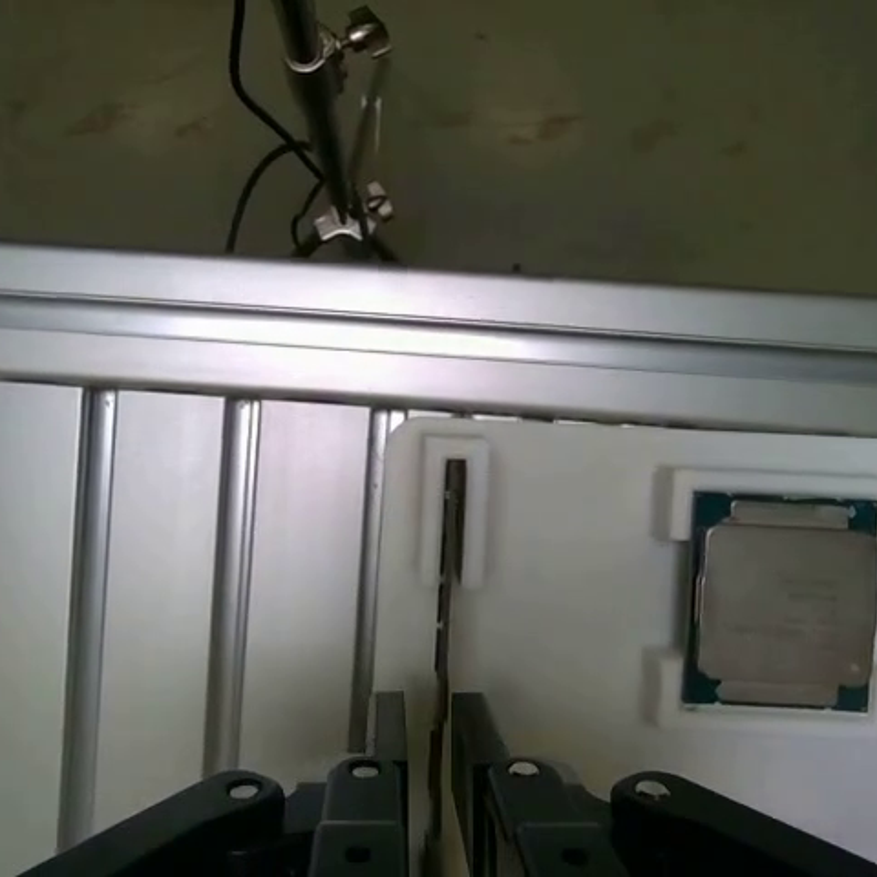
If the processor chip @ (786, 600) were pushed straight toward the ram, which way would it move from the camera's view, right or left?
left
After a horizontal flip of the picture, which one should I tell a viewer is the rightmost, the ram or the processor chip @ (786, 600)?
the ram
